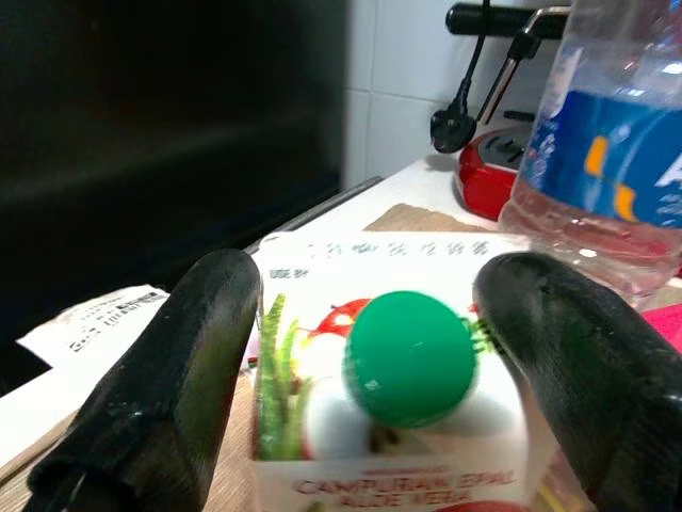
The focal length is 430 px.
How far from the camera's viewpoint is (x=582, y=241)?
0.13 meters

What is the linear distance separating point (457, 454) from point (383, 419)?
0.64 inches

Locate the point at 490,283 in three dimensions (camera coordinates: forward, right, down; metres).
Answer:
(0.096, 0.034, 0.007)

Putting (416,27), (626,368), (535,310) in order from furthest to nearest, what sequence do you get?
1. (416,27)
2. (535,310)
3. (626,368)

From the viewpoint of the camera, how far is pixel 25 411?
174 millimetres

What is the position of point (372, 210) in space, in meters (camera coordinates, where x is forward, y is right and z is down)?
(0.375, 0.028, -0.035)

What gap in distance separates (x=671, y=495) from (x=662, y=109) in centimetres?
9.5

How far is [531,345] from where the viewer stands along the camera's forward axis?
81mm

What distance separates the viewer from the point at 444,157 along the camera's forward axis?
19.84 inches

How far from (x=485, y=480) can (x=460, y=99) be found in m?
0.38

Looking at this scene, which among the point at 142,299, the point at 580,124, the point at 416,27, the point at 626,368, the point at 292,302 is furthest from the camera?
the point at 416,27

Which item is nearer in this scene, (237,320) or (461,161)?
(237,320)

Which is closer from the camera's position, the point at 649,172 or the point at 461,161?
the point at 649,172

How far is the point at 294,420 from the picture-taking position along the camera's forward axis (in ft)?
0.27

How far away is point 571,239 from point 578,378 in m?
0.08

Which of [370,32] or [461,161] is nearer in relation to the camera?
[461,161]

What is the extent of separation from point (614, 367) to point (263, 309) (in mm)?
70

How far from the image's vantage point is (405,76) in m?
0.56

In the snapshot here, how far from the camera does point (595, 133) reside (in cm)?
12.0

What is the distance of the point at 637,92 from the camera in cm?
11.1

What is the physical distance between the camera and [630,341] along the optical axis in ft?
0.20

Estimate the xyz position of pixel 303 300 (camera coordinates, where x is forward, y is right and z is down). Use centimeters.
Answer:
(10.0, -0.9, 1.2)

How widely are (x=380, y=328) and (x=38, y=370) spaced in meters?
0.21
